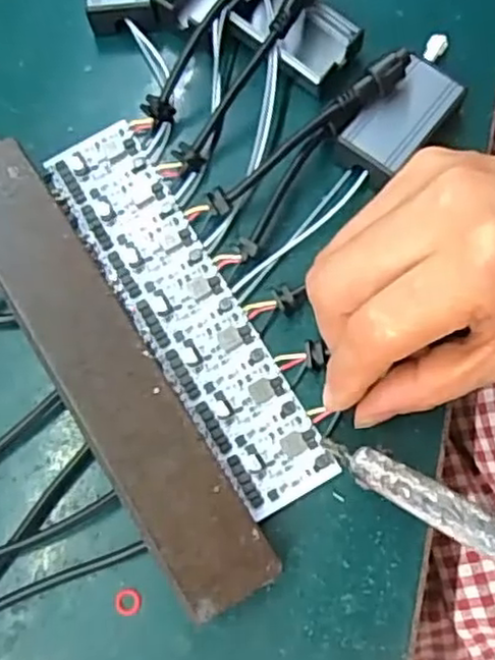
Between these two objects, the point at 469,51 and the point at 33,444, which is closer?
the point at 33,444

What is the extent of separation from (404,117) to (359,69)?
0.132 feet

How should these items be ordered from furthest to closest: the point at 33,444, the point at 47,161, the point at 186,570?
1. the point at 47,161
2. the point at 33,444
3. the point at 186,570

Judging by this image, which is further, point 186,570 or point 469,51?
point 469,51

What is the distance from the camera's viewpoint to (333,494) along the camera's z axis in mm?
265

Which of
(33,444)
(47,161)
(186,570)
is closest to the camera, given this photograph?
(186,570)

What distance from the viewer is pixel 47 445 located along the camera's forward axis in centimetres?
27.7

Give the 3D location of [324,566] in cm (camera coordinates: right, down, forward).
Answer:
(2.9, 8.9, 25.8)

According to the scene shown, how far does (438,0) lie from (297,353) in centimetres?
17.4

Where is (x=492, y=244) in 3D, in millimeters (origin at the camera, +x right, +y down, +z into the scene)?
(67, -23, 195)

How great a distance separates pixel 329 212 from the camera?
294mm

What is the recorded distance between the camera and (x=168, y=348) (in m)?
0.281

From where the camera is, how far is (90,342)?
0.846 feet

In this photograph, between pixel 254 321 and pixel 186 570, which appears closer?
pixel 186 570

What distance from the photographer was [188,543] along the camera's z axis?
0.235m

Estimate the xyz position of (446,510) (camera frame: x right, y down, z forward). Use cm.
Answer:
(6.0, 5.5, 20.9)

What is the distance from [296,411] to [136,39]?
0.591ft

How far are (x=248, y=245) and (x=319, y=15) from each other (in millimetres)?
110

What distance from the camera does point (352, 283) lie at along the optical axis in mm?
229

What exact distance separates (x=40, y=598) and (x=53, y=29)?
246mm

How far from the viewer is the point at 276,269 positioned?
0.958 ft

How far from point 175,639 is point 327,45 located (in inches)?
9.83

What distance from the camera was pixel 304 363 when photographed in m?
0.277
